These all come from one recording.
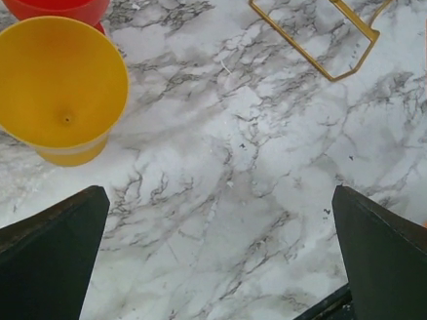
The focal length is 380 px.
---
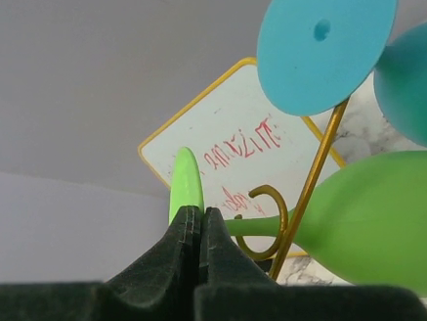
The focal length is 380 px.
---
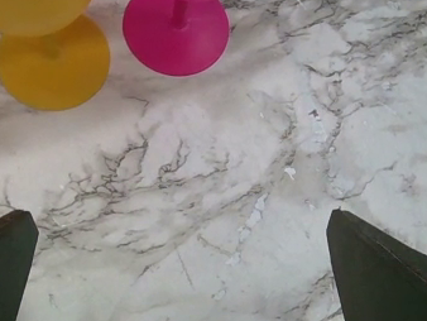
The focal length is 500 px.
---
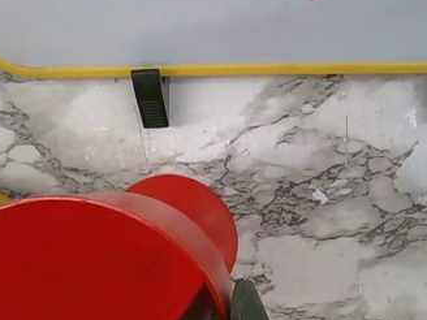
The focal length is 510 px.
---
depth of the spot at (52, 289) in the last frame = 15.9 cm.
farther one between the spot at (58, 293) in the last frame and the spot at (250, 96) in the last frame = The spot at (250, 96) in the last frame.
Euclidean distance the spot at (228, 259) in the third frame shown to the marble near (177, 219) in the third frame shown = 4.2 cm.
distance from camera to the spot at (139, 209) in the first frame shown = 40.6 cm.
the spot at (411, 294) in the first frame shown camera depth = 8.3 cm.
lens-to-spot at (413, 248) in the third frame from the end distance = 16.8 cm.
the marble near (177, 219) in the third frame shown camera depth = 32.3 cm.
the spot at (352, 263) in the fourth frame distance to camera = 27.3 cm.
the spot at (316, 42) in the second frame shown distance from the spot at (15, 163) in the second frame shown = 85.4 cm.
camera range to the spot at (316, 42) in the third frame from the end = 16.2 cm.
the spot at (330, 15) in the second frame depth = 15.7 cm.
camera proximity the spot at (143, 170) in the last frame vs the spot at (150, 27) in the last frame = The spot at (150, 27) in the last frame.
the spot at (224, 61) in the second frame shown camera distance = 56.6 cm.
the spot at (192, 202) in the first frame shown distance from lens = 42.3 cm.
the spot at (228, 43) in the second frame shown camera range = 53.2 cm.
